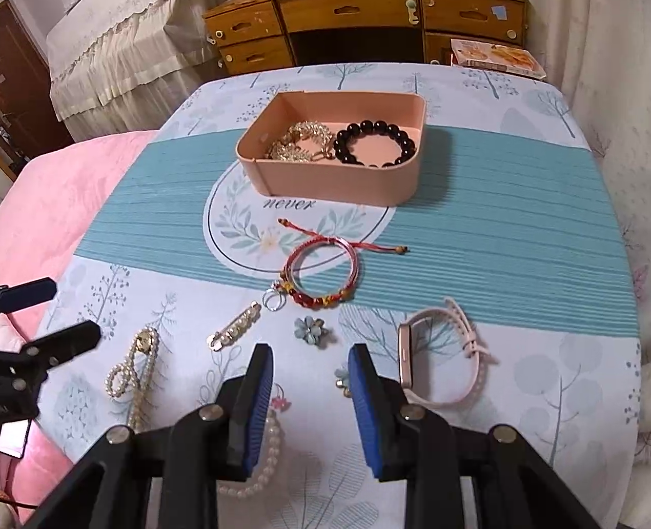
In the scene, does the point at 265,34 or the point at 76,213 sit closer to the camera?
the point at 76,213

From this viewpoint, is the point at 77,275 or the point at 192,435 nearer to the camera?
the point at 192,435

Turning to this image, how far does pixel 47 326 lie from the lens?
0.29 meters

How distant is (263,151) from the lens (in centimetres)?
32.8

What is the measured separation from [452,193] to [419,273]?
3.60 inches

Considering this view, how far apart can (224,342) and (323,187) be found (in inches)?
6.22

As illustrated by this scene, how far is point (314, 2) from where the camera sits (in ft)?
2.62

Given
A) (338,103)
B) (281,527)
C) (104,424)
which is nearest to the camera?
(281,527)

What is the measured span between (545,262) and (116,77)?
1834mm

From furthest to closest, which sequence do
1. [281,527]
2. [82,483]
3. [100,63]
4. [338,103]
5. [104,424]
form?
[100,63] → [338,103] → [104,424] → [281,527] → [82,483]

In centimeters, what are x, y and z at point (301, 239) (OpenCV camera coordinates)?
(-2.1, -2.2, 27.4)

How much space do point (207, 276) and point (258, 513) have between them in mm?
206

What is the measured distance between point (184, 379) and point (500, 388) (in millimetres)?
240

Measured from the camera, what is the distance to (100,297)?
29.5 centimetres

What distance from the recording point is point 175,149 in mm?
417

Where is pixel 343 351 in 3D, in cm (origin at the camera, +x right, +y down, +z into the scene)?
(1.3, 6.1, 21.6)

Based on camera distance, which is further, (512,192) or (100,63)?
(100,63)

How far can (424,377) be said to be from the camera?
19.4 centimetres

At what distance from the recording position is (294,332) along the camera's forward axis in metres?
0.23

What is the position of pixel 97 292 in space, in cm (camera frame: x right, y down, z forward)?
(-26.9, 3.2, 30.0)

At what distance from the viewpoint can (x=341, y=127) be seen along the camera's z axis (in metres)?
0.35

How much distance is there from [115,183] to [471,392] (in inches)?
33.57

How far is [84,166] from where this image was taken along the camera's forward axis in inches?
31.00
